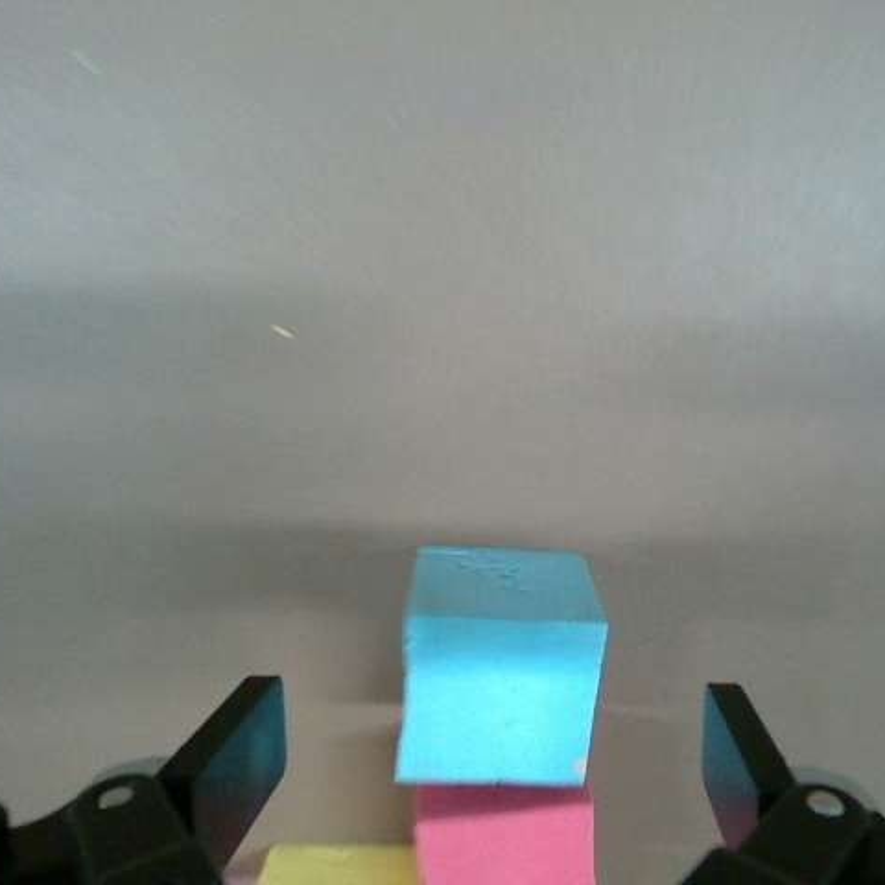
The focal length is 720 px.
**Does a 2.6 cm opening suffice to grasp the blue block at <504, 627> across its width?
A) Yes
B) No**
B

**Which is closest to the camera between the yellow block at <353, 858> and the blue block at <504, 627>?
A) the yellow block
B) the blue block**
B

